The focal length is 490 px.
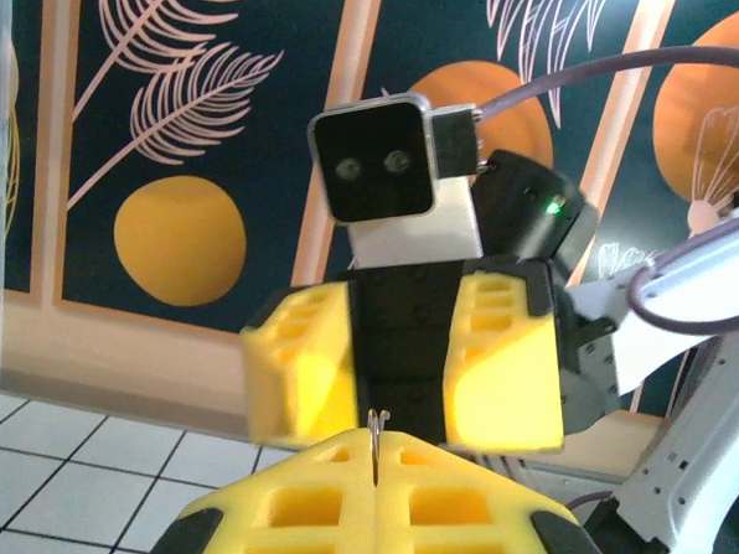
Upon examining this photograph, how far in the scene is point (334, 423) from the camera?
0.468 feet

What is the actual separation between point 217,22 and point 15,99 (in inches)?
10.72

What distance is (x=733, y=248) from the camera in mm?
318

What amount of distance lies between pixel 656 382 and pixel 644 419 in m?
0.063

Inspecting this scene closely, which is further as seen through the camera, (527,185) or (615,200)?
(615,200)

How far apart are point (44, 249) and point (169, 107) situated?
10.28 inches

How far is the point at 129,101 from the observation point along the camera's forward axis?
0.609 metres

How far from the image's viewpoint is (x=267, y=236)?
660mm

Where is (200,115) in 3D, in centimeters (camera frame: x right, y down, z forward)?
(-21.4, -20.4, 61.7)

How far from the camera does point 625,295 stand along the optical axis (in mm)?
309

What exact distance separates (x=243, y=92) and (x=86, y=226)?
0.277m

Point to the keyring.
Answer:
[377,423]

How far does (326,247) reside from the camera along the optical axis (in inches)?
26.21

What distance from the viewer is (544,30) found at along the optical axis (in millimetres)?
602

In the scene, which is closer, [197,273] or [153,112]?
[153,112]

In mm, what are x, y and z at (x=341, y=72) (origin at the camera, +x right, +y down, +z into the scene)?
(-35, -254, 608)

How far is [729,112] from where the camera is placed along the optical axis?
0.635m

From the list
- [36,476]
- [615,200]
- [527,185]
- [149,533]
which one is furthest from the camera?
[615,200]
